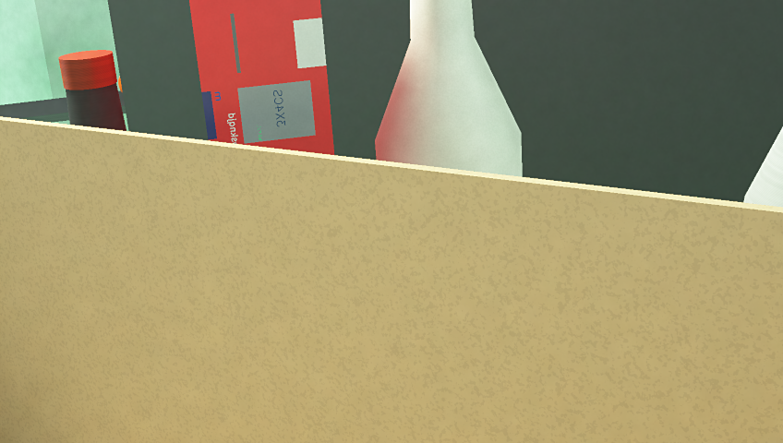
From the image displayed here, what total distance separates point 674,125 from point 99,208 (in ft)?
1.548

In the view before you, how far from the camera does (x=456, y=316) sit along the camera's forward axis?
1.194 ft

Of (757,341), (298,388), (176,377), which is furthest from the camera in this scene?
(176,377)

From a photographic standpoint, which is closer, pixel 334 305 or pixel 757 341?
pixel 757 341

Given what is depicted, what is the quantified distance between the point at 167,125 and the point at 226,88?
69.6 cm

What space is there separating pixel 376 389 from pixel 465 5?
0.654 feet

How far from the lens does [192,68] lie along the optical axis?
1.052m

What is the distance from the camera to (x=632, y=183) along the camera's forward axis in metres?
0.803

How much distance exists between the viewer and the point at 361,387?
1.319 feet

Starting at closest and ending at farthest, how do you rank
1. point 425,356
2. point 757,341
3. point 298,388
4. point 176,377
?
point 757,341 < point 425,356 < point 298,388 < point 176,377

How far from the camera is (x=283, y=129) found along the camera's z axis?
0.441m

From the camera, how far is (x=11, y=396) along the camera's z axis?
1.811 ft

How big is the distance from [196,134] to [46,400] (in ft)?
1.900

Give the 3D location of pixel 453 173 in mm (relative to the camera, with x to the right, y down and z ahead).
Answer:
(21, -17, 345)

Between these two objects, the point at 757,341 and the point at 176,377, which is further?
the point at 176,377

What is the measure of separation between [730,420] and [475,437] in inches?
3.87

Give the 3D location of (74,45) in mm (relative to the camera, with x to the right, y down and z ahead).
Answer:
(-849, -471, 2687)

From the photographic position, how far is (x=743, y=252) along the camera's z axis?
29.7 cm

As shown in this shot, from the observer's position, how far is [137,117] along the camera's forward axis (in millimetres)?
1128

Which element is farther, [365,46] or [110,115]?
[365,46]

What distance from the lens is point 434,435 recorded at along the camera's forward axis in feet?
1.275

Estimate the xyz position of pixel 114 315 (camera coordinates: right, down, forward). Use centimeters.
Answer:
(-13.2, 4.5, 47.7)

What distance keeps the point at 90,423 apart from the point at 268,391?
13.5cm
